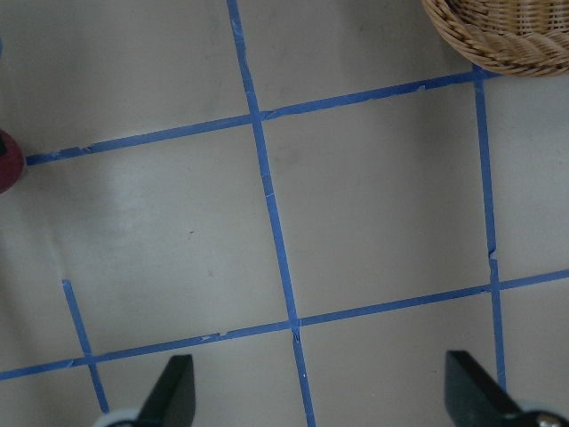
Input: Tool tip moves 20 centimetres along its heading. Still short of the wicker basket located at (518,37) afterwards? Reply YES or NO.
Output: YES
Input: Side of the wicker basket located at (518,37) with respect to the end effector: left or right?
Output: right
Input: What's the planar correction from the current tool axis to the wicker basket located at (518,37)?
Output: 21.2 centimetres to the right; 20.4 centimetres up
